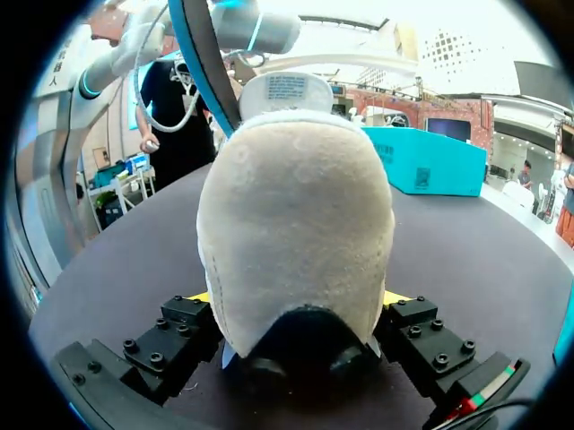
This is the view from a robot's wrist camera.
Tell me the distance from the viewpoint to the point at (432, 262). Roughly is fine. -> 0.16 meters
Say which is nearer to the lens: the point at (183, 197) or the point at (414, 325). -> the point at (414, 325)
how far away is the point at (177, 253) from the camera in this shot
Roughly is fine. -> 0.19 meters
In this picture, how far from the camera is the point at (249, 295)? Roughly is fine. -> 0.06 meters
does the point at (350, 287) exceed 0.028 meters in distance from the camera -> yes
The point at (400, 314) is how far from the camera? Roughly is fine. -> 0.07 meters
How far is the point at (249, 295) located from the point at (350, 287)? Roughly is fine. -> 0.03 meters
